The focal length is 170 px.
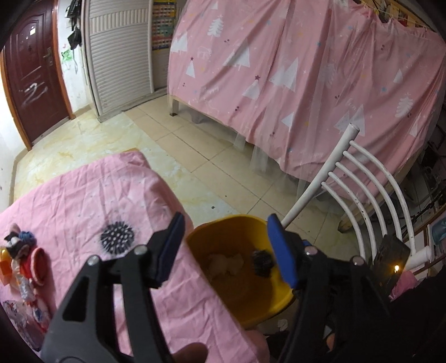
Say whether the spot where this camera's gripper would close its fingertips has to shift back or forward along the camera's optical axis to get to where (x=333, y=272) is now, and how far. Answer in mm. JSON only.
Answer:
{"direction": "back", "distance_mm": 67}

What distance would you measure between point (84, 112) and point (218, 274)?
2.563m

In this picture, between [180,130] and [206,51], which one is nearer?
[206,51]

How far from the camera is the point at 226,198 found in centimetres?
115.5

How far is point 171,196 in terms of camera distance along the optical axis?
0.312 metres

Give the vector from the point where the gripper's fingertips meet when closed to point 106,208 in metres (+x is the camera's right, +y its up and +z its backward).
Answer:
(-0.177, -0.012, -0.076)

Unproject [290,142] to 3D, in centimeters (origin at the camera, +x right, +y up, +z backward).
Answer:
(40.8, 21.2, -101.1)

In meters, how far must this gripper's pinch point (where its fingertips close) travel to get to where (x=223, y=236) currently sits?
0.292

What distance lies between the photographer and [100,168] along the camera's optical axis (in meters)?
0.243

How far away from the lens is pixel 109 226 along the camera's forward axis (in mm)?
192

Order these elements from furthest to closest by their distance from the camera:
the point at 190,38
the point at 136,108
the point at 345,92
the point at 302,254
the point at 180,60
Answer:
1. the point at 136,108
2. the point at 180,60
3. the point at 190,38
4. the point at 345,92
5. the point at 302,254

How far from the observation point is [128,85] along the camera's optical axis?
5.098 ft

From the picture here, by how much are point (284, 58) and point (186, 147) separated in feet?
3.390

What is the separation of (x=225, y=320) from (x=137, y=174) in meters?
0.242

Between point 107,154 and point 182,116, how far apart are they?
34.42 inches

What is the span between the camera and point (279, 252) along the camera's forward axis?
0.092 meters

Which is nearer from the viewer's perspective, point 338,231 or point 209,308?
point 209,308

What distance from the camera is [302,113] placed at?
89.7cm

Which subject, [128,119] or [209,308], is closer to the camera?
[209,308]

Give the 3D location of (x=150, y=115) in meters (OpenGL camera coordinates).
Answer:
(-0.828, 0.668, -1.687)

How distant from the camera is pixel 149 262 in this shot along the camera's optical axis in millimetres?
70

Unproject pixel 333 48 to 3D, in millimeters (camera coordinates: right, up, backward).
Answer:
(611, 720, -620)

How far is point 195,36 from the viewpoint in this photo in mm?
1023

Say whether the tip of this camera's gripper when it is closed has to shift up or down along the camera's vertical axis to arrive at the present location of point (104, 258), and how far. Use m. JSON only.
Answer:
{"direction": "down", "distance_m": 0.070}

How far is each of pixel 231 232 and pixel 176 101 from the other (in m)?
1.608

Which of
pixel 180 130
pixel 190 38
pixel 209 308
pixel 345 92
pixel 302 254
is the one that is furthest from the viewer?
pixel 180 130

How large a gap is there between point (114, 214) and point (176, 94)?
5.030 ft
